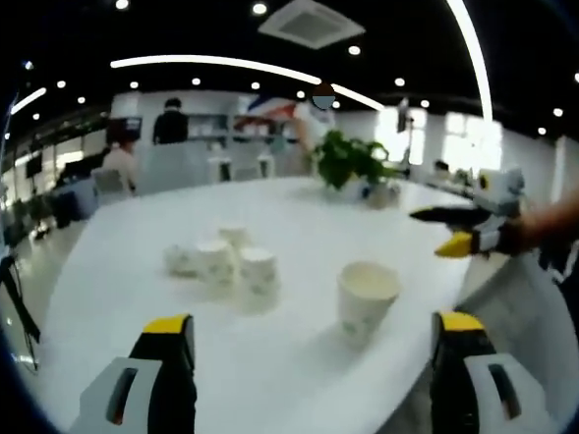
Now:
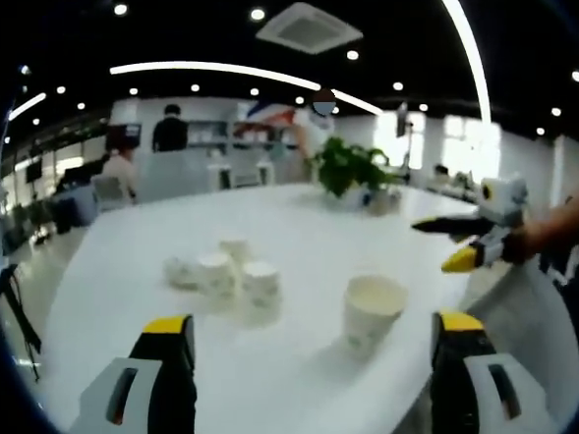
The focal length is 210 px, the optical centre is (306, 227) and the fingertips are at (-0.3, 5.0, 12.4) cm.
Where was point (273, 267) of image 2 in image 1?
[271, 252]
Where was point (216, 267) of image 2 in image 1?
[215, 252]
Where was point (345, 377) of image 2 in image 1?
[340, 366]
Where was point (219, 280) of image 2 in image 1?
[218, 266]
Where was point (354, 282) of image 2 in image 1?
[348, 267]
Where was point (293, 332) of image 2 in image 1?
[290, 318]
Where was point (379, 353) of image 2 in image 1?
[375, 343]
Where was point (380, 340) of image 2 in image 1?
[376, 328]
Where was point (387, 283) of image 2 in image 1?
[382, 268]
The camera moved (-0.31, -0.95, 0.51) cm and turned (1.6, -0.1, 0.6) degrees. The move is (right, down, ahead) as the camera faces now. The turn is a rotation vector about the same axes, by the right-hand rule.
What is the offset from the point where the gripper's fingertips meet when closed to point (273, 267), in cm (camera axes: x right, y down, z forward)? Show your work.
In image 1: (271, 252)
Lens distortion: small
Without the rotation = (271, 252) rotated by (-1.6, 0.1, -0.6) degrees = (272, 258)
Shift in y = 258 - 267 = -9 px, too small to triangulate
Depth by eye: about 27.7 cm
Right of the camera = (x - centre x) * depth / focal length = (273 - 306) * 27.7 / 210 = -4.4 cm
Down from the camera = (y - centre y) * depth / focal length = (267 - 227) * 27.7 / 210 = 5.3 cm
From the fingertips = (right, down, depth) - fingertips = (-4.4, 5.3, 27.7) - (-0.3, 5.0, 12.4) = (-4.1, 0.3, 15.3) cm
Would closing now pinch that exact spot? no
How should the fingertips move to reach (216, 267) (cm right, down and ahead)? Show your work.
In image 1: (215, 252)
Lens distortion: small
Without the rotation = (215, 252) rotated by (-1.6, 0.1, -0.6) degrees = (215, 259)
Shift in y = 259 - 267 = -8 px, too small to triangulate
Depth by eye: about 26.5 cm
Right of the camera: about -12.2 cm
Down from the camera: about 5.4 cm
From the fingertips = (right, down, depth) - fingertips = (-12.2, 5.4, 26.5) - (-0.3, 5.0, 12.4) = (-11.9, 0.4, 14.1) cm
Would closing now pinch that exact spot? no
